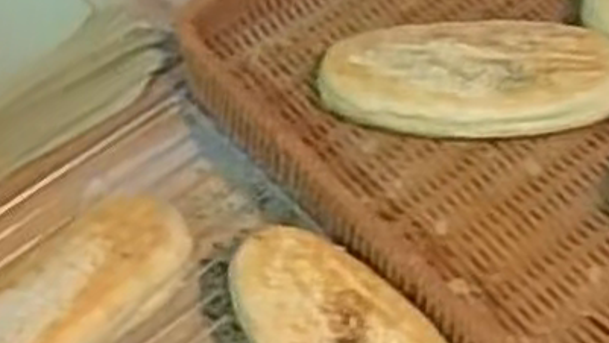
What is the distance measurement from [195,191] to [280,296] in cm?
12.9

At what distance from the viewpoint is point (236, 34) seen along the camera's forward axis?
62.5 centimetres

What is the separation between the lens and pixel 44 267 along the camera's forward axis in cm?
52.0

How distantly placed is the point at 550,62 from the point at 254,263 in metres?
0.173

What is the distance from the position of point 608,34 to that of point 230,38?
0.196 m

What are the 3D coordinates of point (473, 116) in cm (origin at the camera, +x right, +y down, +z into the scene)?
(8.0, -2.6, 55.0)

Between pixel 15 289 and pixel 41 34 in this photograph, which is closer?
pixel 15 289

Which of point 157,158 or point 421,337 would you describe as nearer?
point 421,337

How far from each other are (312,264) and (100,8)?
0.646 ft

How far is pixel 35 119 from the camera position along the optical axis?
0.606 metres

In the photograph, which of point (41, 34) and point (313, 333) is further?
point (41, 34)

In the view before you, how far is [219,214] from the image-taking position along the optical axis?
0.623 meters

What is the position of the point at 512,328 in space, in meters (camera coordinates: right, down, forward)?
(0.091, 0.069, 0.505)

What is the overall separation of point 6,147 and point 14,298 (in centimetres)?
11.2

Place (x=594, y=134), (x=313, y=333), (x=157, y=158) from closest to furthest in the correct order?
(x=313, y=333) < (x=594, y=134) < (x=157, y=158)

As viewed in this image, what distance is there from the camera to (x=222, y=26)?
63.6 centimetres

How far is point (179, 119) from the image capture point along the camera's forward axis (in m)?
0.622

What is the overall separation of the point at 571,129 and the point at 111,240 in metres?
0.225

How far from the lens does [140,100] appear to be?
2.061 ft

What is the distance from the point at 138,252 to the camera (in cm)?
52.4

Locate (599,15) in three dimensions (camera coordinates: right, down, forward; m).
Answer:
(0.147, -0.078, 0.578)

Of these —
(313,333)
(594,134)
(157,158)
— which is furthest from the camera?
(157,158)

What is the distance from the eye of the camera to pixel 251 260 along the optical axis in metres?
0.521
